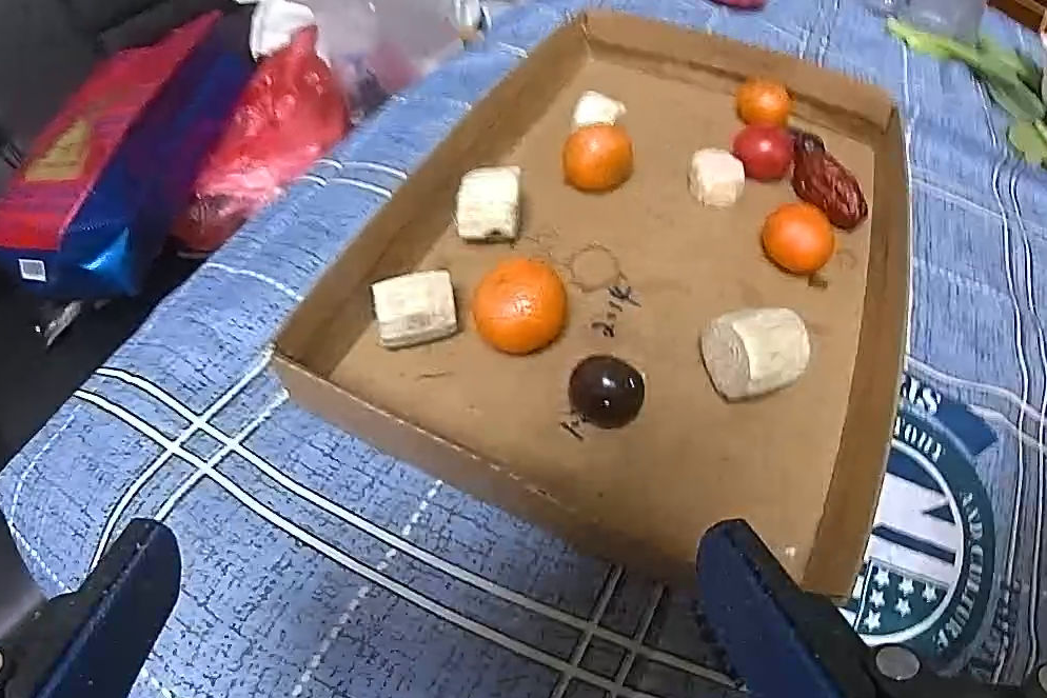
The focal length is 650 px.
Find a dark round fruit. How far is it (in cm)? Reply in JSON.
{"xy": [606, 391], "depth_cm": 21.3}
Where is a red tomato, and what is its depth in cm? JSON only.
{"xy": [761, 152], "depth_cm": 28.5}
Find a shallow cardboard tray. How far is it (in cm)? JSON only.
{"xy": [858, 473], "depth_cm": 18.3}
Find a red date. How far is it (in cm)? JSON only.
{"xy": [827, 180], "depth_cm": 26.9}
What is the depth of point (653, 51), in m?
0.356
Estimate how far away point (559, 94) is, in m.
0.362
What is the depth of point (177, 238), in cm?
70.9
